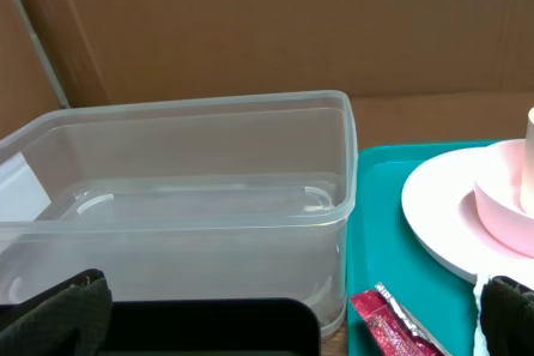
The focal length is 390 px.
Query: side-to-side offset of the red sauce packet at [381, 318] from fingertips
Answer in cm. Positive means left.
Result: -5.2
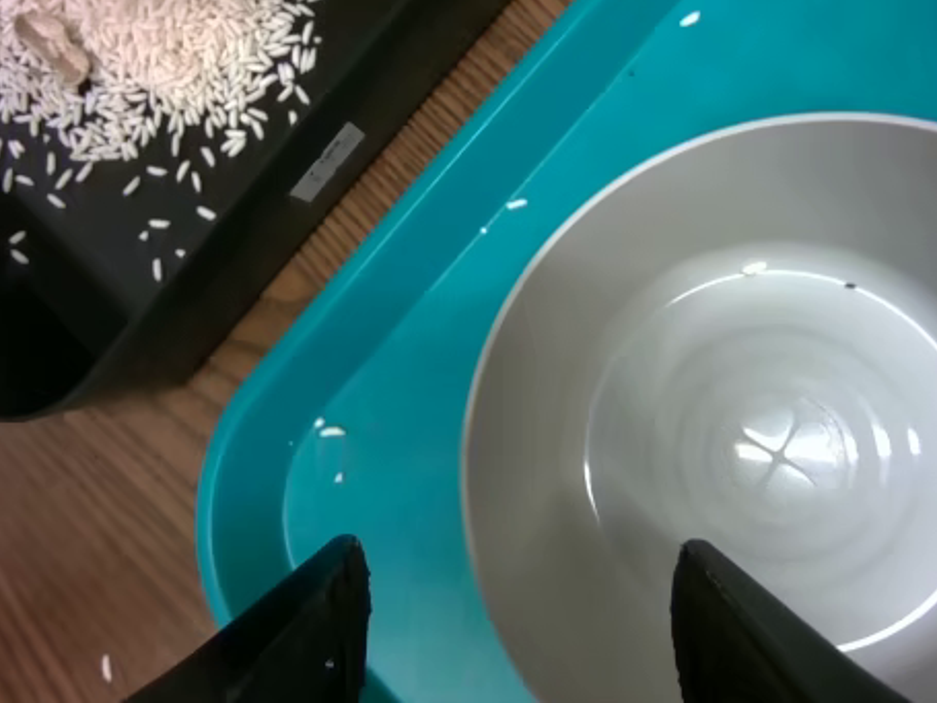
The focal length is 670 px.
Query: side-to-side offset of the grey bowl at [833, 363] from fingertips
Answer in cm. Use signs: + is left.
Result: -7.1
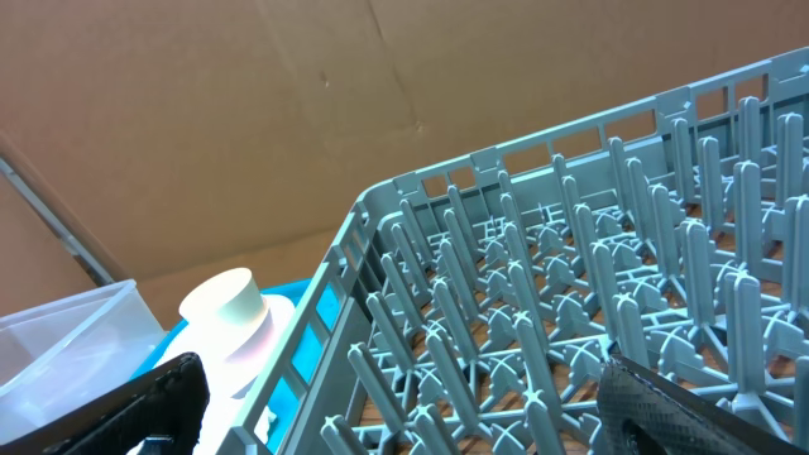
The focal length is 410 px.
Query: side-to-side offset of the dish rack at [569, 257] from fingertips
Answer in cm. Use signs: + is left.
Result: -15.3
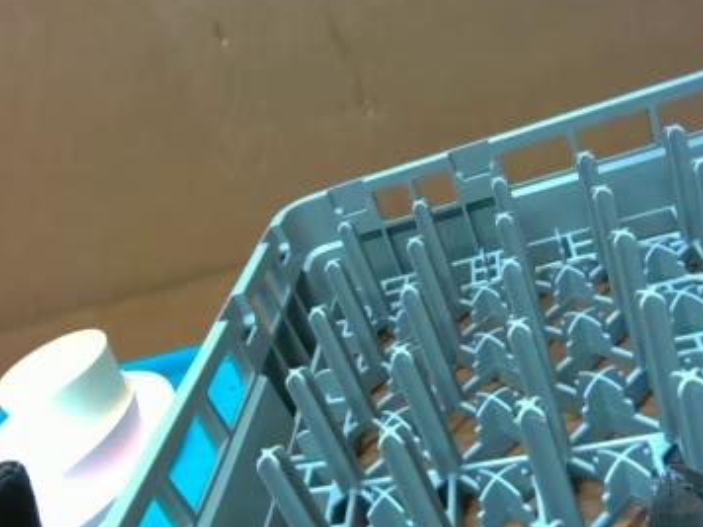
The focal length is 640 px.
Query: side-to-side offset of the dish rack at [686, 302] from fingertips
Answer in cm. Positive means left.
Result: -17.8
